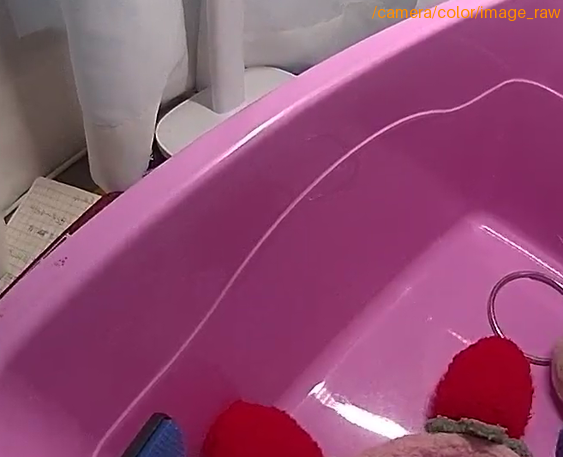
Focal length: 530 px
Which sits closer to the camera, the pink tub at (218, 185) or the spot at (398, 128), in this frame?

pink tub at (218, 185)

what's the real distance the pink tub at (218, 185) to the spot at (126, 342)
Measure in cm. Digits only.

5.4

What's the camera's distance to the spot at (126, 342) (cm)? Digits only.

15.0

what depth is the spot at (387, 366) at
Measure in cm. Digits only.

30.1

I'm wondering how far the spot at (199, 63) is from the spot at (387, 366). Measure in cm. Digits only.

27.1

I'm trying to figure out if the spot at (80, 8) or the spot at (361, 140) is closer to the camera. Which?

spot at (361, 140)

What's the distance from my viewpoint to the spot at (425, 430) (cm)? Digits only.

27.5

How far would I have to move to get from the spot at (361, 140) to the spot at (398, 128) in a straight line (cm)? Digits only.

2.8

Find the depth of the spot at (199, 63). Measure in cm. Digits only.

40.4

